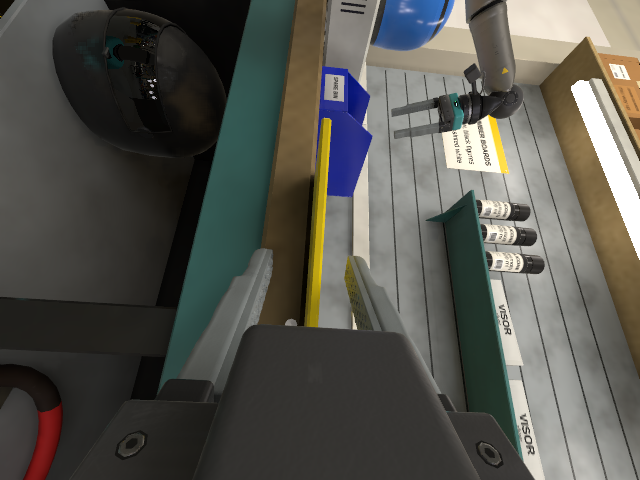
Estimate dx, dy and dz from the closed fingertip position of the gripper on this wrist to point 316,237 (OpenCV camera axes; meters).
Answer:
(0.005, -0.017, -0.022)

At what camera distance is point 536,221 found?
1.072 metres

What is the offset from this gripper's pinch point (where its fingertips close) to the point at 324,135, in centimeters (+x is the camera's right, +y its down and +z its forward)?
(0.9, -7.7, -1.3)

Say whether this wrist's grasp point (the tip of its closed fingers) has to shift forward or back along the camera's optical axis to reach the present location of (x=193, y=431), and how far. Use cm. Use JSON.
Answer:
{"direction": "back", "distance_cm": 11.8}

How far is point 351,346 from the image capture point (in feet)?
0.147

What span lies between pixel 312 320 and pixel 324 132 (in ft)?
0.353

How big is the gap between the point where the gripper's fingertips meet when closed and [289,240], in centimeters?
5.4

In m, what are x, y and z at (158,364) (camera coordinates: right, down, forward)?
(-0.462, 0.356, 0.752)

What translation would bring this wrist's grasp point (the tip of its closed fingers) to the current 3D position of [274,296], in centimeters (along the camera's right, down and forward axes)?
(-2.8, 2.7, 3.1)

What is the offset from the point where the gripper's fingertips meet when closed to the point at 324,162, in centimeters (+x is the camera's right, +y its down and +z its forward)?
(0.9, -6.0, -1.5)

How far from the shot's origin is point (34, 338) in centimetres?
21.1

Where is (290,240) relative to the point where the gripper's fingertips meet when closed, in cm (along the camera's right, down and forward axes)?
(-1.8, -1.5, 4.8)

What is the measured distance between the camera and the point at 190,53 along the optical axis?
1.562ft

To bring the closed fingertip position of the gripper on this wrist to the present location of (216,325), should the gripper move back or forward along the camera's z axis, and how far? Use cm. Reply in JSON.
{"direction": "back", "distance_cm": 7.5}

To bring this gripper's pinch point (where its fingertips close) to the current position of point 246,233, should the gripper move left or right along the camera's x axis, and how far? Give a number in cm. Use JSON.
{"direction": "left", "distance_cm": 5.8}

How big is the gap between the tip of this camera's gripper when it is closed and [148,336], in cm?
15.9

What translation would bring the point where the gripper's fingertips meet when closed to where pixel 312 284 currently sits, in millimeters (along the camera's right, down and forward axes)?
(3, 8, -27)

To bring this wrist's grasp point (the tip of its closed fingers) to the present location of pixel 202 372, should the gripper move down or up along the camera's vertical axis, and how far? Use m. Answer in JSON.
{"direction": "down", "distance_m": 0.022}
